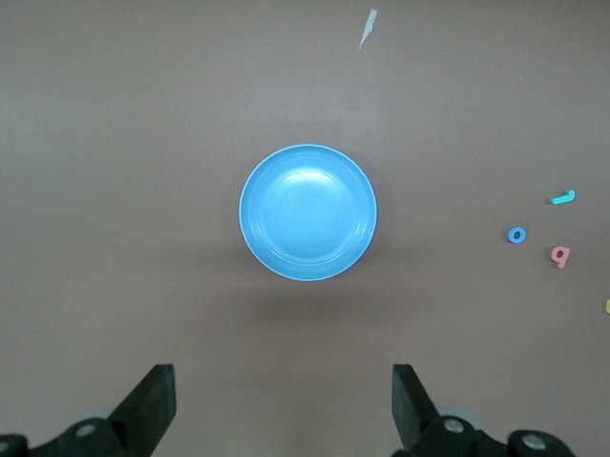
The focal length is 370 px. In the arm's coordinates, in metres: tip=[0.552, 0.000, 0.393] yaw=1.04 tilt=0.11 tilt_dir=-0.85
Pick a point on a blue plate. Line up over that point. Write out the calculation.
Blue plate: pixel (307, 213)
Where the gripper would land: (310, 224)
Offset right in the picture ~ -0.004 m
Offset up in the picture ~ 0.015 m
Picture right, in the arm's axes = (cos(yaw), sin(yaw)) = (cos(1.04), sin(1.04)) = (0.506, 0.862)
Picture up, in the arm's axes = (-sin(yaw), cos(yaw)) = (-0.862, 0.506)
Move = offset right * picture right + offset up * picture up = -0.004 * (0.506, 0.862) + 0.015 * (-0.862, 0.506) = (-0.015, 0.004) m
New position = tip + move = (0.552, 0.000) + (-0.015, 0.004) = (0.537, 0.004) m
Length of the move = sqrt((-0.015)**2 + 0.004**2) = 0.016 m
Already lined up (within 0.02 m)? 0.016 < 0.02, so yes
